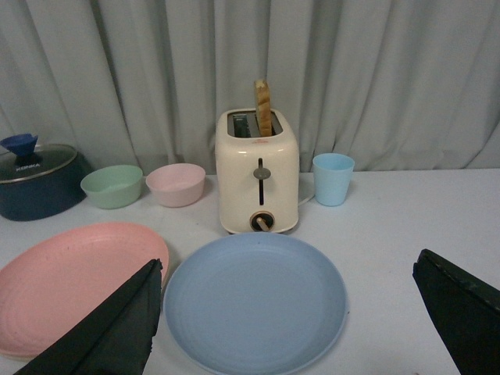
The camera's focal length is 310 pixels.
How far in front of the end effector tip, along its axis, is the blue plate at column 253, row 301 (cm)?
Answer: 20.1
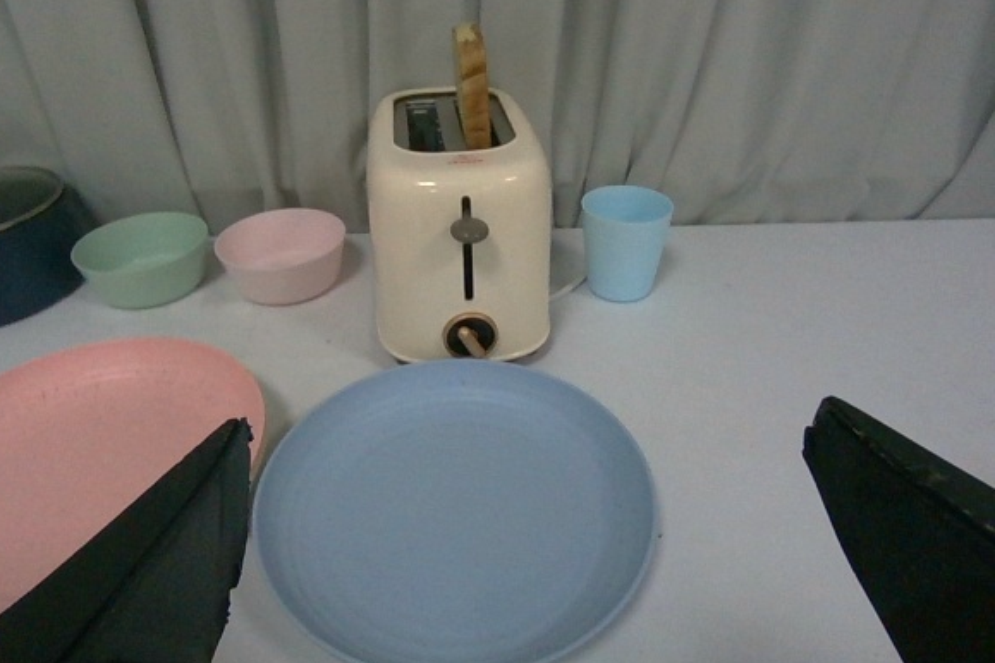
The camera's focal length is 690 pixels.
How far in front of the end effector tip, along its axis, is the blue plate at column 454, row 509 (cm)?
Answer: 20.2
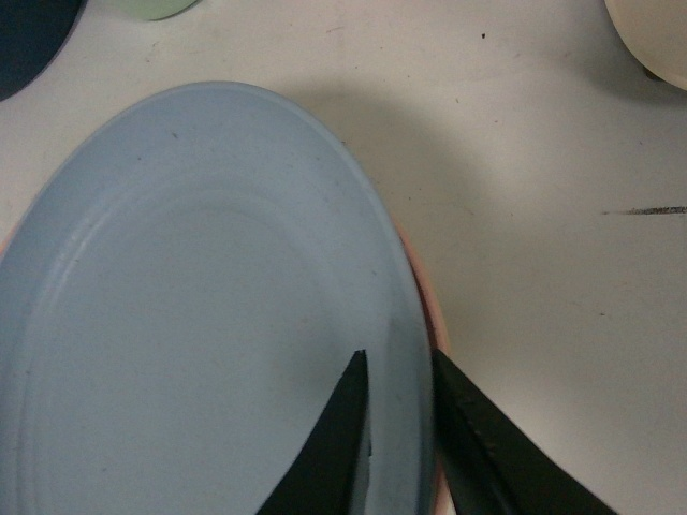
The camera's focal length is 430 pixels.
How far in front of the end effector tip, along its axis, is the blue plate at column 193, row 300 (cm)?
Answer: 5.6
